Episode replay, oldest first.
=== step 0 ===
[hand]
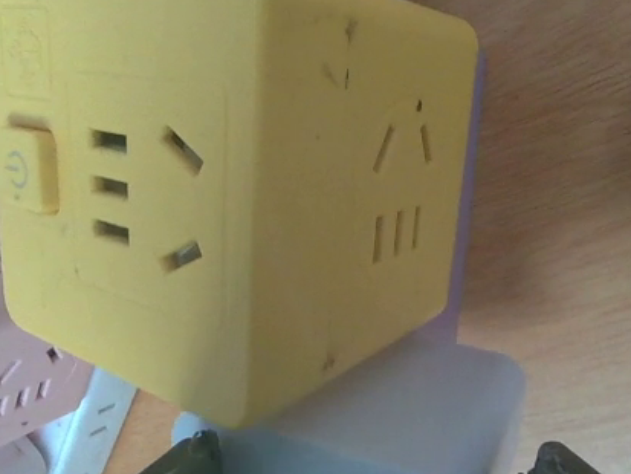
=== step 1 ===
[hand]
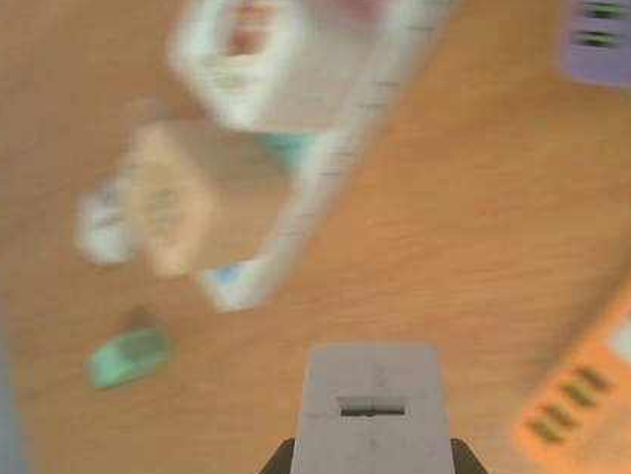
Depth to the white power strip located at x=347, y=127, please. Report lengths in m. 0.286 m
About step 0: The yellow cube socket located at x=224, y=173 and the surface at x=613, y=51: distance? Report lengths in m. 0.100 m
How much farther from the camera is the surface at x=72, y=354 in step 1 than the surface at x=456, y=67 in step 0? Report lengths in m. 0.451 m
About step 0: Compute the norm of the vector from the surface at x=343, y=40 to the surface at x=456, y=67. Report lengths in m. 0.035 m
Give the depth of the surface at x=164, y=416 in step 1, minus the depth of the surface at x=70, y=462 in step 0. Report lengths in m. 0.243 m
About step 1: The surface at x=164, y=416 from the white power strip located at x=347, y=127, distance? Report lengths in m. 0.294 m
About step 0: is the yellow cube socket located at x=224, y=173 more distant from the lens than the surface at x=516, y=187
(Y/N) N
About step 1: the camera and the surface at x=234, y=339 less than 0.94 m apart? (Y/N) Y
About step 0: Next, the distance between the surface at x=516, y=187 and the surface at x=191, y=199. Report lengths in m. 0.094 m
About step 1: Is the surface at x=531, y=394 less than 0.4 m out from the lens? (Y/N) Y
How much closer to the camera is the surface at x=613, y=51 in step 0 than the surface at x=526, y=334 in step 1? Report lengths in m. 0.137 m
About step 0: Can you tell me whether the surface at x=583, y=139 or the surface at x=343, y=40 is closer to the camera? the surface at x=343, y=40
